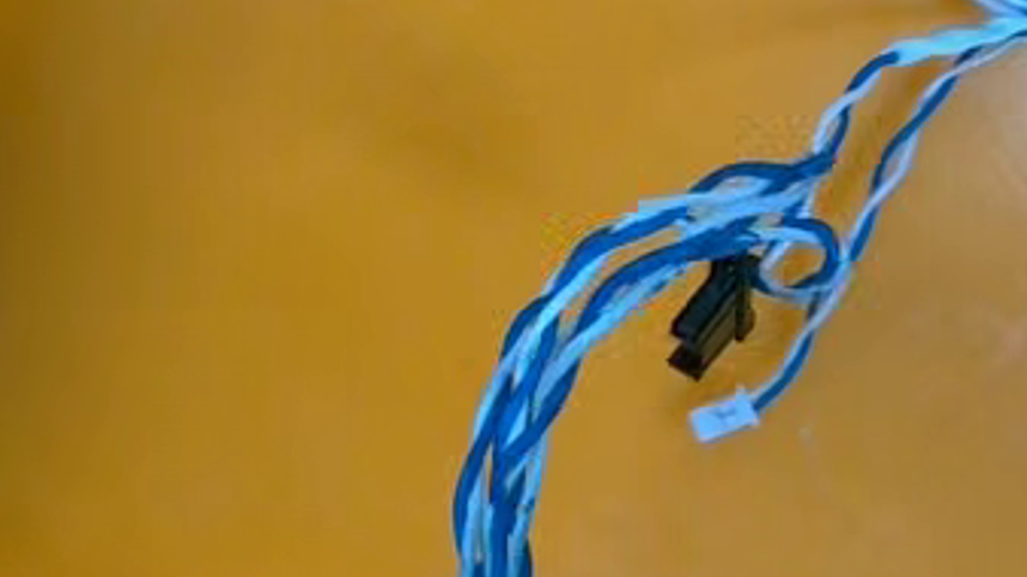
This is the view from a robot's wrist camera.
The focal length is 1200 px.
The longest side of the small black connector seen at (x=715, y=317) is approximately 1.9 cm.
